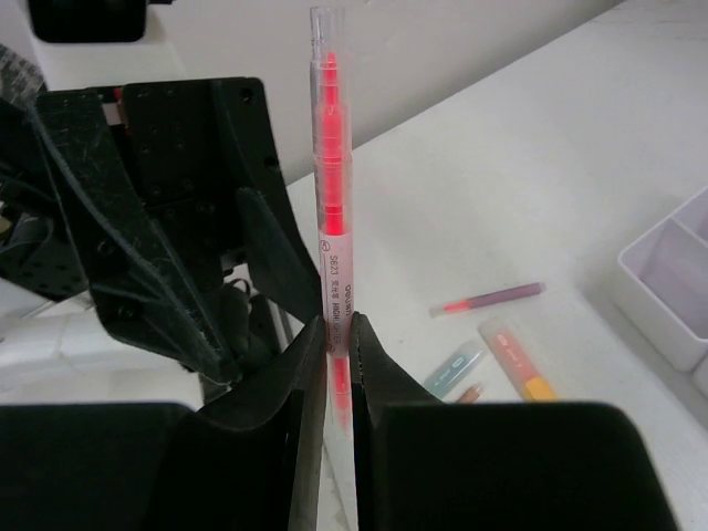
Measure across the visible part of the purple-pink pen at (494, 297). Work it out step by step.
Real size: about 12.1 cm
Opposite edges: (430, 312), (545, 286)
Size in pixels = sqrt((545 - 430)^2 + (312 - 286)^2) = 118 px
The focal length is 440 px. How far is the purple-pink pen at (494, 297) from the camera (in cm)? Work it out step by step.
Distance = focal length * real size / size in pixels = 440 * 12.1 / 118 = 45.1 cm
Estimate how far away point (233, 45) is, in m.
0.54
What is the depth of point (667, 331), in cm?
34.8
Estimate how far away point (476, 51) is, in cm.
65.0
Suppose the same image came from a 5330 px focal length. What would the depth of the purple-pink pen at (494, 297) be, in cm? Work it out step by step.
Distance = focal length * real size / size in pixels = 5330 * 12.1 / 118 = 546.6 cm
